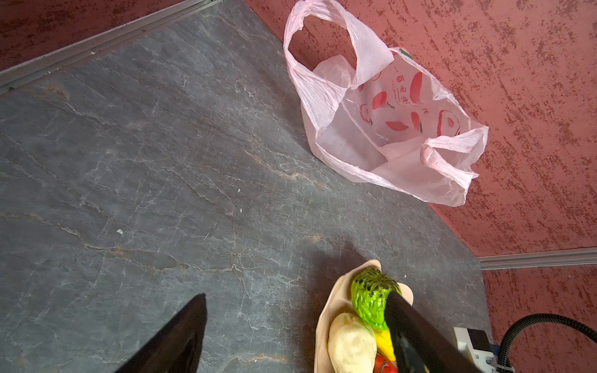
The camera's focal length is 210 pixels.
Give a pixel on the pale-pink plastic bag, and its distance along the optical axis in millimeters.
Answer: (x=388, y=129), 586mm
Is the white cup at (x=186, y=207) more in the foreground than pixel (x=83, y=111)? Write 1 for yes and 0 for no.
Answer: I don't see any white cup in this image.
